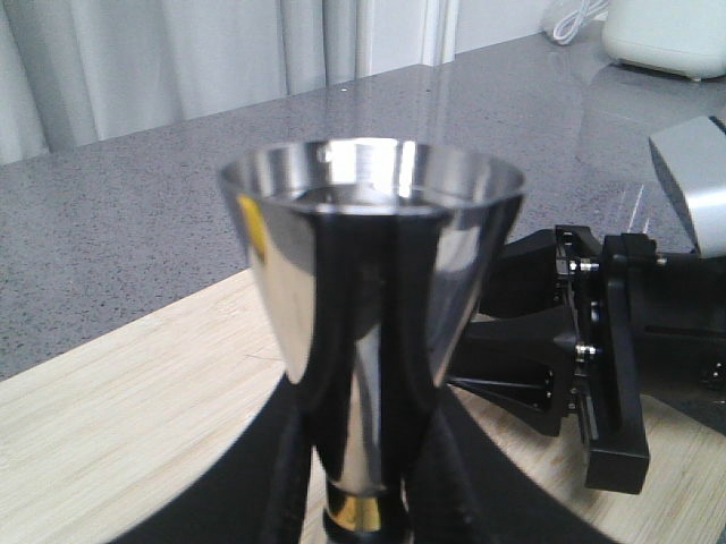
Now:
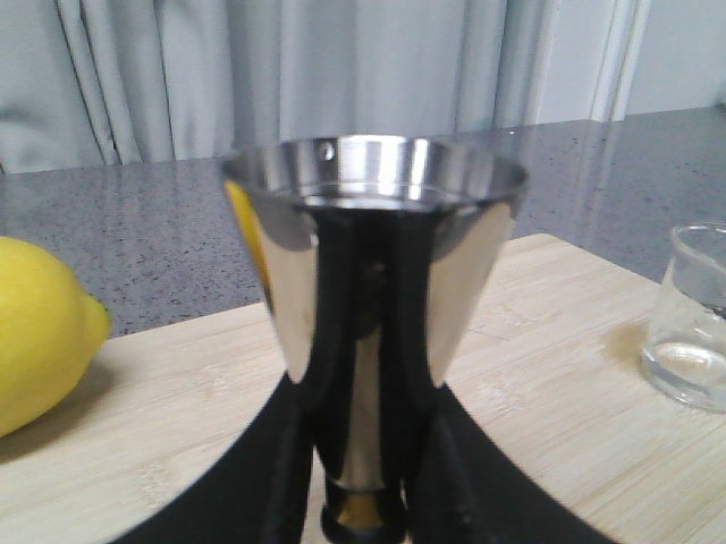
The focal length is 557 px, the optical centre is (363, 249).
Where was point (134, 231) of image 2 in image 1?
out of view
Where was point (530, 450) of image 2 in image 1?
hidden
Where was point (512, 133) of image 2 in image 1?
[346, 88]
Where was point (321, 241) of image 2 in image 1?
moved
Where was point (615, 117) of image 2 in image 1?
[445, 58]
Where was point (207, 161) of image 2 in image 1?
[17, 165]
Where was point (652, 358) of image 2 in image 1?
hidden
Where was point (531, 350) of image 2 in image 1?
hidden
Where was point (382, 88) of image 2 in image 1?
[203, 60]
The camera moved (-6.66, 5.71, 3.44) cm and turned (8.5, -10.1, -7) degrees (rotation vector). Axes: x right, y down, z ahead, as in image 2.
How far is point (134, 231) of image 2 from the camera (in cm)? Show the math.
Same point in image 1: out of view, so can't triangulate
Depth: about 38.4 cm
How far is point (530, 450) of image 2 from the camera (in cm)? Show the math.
Same point in image 1: hidden, so can't triangulate
Depth: about 19.4 cm
